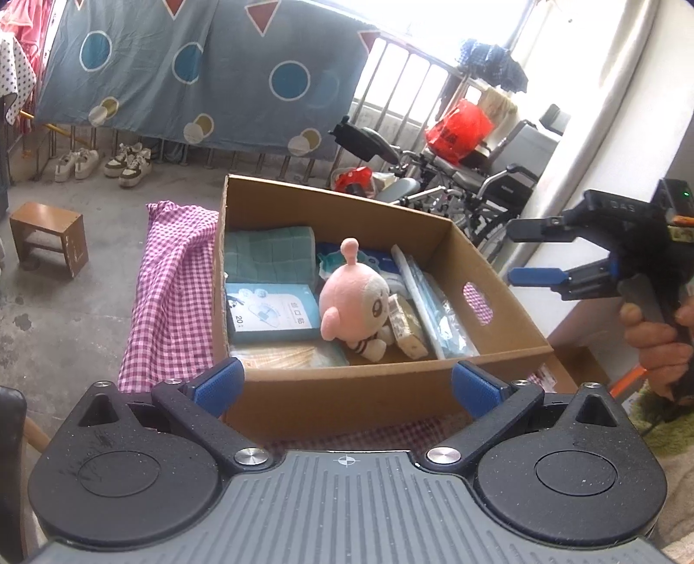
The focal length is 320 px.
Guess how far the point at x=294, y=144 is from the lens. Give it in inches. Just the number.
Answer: 65.0
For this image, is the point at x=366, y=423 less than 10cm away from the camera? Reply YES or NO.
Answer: NO.
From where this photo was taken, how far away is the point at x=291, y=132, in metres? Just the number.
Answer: 1.598
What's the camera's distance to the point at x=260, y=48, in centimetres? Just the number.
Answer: 122.6
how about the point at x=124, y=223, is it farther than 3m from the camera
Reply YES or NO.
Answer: NO.
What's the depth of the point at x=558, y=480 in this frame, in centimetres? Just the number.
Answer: 4.6
